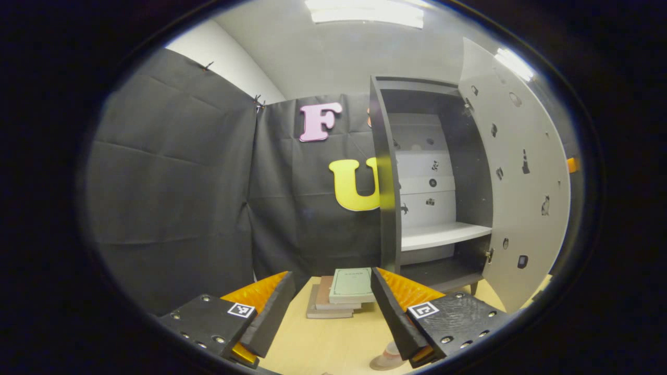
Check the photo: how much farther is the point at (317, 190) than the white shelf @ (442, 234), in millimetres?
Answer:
482
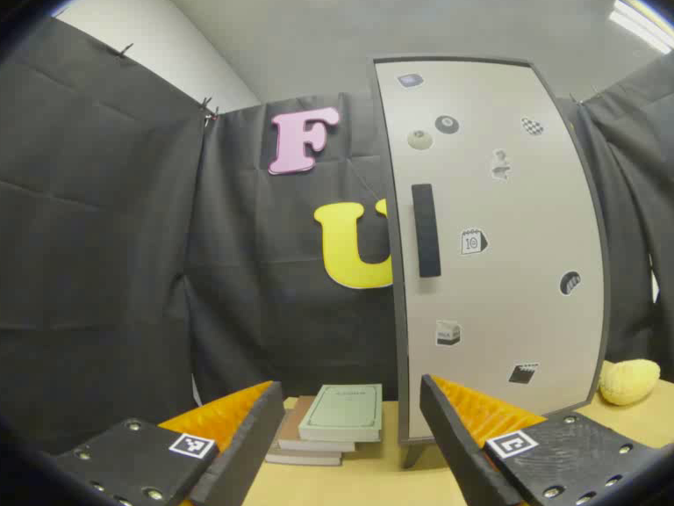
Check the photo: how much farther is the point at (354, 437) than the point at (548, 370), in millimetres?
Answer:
141
